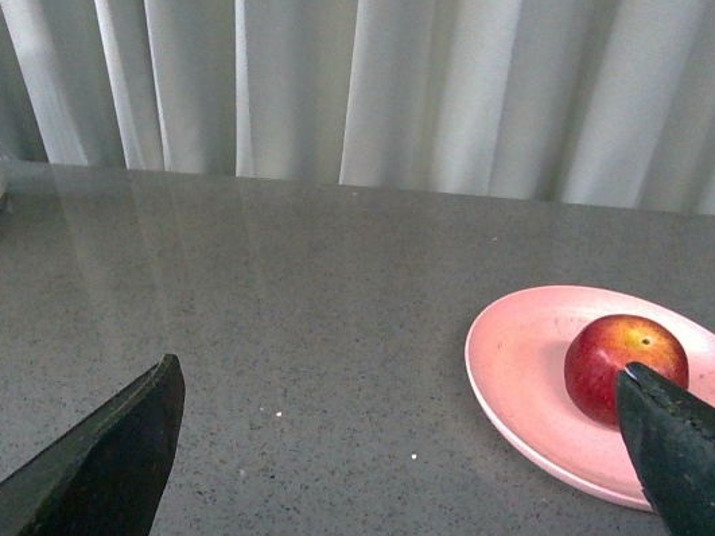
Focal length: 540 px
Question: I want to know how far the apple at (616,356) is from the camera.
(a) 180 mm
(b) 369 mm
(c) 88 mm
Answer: b

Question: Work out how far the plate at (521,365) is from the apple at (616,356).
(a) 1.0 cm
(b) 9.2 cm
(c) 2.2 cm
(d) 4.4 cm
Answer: b

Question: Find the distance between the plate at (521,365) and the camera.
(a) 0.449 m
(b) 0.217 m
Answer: a

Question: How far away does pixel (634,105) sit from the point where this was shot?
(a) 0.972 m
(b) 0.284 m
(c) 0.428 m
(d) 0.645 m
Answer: d

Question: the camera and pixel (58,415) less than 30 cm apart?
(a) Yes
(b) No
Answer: b

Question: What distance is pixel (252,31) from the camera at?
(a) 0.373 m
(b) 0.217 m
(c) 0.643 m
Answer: c

